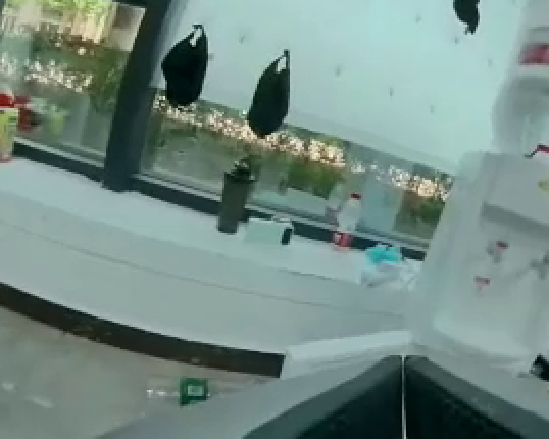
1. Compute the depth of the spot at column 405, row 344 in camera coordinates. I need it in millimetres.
609
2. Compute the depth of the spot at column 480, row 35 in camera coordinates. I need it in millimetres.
928
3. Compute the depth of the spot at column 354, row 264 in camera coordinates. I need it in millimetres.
1014
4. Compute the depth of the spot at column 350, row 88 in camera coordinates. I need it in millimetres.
1047
